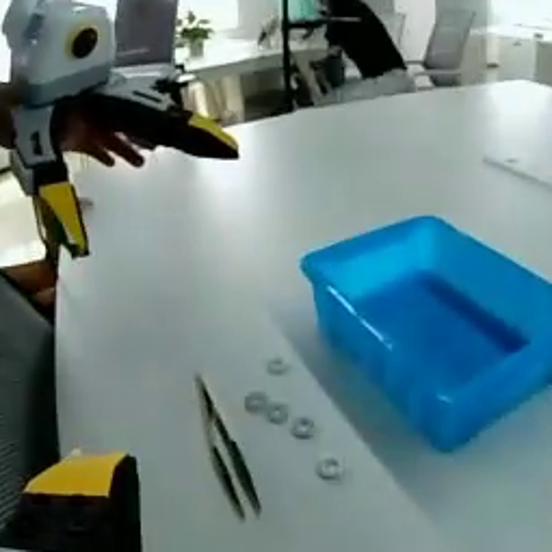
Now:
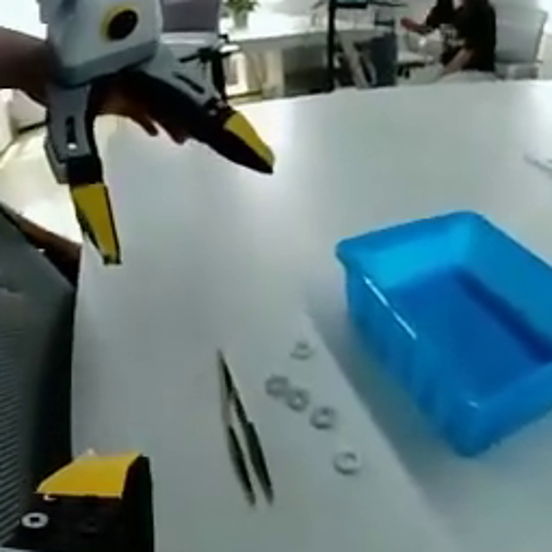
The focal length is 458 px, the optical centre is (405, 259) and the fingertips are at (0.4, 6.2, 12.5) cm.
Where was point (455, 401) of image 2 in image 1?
[429, 400]
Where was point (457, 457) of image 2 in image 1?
[435, 454]
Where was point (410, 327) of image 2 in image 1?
[379, 333]
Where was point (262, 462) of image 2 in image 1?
[247, 476]
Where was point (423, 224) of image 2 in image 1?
[386, 231]
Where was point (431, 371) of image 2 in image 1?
[404, 373]
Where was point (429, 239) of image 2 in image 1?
[393, 246]
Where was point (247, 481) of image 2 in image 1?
[234, 495]
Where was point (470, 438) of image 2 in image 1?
[447, 434]
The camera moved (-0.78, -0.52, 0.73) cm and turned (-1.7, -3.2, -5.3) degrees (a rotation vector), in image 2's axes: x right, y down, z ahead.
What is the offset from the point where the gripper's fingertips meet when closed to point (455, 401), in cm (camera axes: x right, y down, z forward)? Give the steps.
Match in image 1: (429, 400)
Lens distortion: too large to triangulate
Depth by eye ~ 22.1 cm
Right of the camera ~ 2.5 cm
Down from the camera ~ 7.2 cm
Offset = (right, down, depth) - fingertips = (2.5, 7.2, 22.1) - (0.4, 6.2, 12.5) = (2.1, 1.0, 9.6) cm
Would the fingertips close on that exact spot? no
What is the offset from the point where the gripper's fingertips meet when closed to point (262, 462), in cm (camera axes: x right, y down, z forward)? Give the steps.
Match in image 1: (247, 476)
Lens distortion: too large to triangulate
Depth by eye ~ 22.4 cm
Right of the camera ~ -7.8 cm
Down from the camera ~ 11.1 cm
Offset = (right, down, depth) - fingertips = (-7.8, 11.1, 22.4) - (0.4, 6.2, 12.5) = (-8.2, 4.9, 9.9) cm
Would the fingertips close on that exact spot? no
